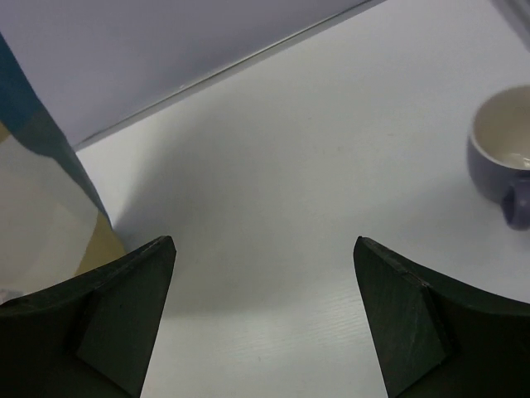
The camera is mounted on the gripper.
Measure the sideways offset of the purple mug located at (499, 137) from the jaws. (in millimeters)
232 millimeters right.
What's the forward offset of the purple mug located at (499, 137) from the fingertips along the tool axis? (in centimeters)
17.3 centimeters.
